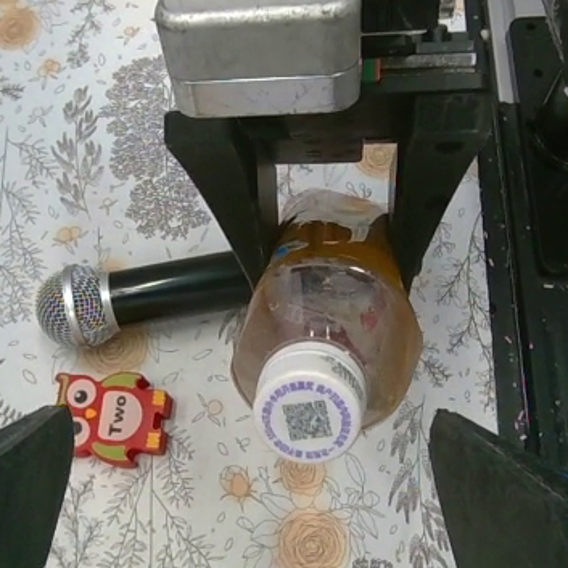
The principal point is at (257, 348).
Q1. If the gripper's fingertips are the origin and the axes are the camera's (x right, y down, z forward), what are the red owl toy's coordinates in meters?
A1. [-0.080, 0.018, 0.220]

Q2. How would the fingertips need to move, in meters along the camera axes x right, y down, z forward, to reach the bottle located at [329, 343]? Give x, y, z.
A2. [0.021, -0.019, 0.028]

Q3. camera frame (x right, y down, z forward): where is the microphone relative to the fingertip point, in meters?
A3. [-0.098, -0.042, 0.210]

